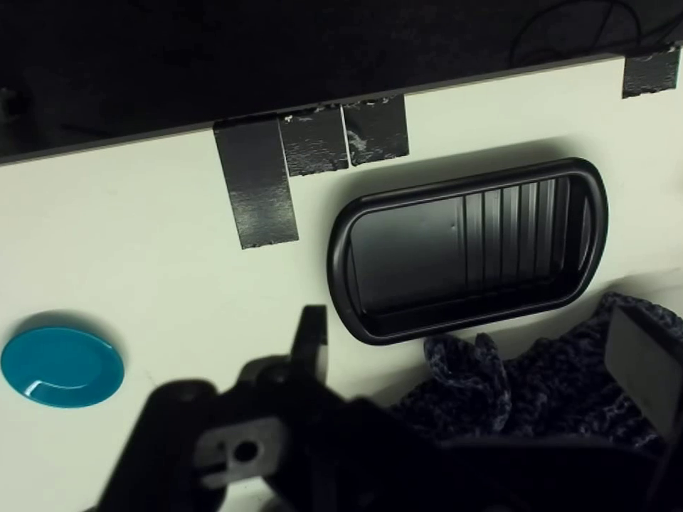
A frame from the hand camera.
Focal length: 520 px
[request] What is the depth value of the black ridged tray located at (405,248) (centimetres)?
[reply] 47.4
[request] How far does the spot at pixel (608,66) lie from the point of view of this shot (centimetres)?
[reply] 42.4
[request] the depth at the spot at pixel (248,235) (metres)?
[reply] 0.452
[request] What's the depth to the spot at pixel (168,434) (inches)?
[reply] 3.8
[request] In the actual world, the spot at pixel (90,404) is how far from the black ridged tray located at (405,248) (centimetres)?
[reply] 32.8
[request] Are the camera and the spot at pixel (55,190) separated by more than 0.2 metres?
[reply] yes
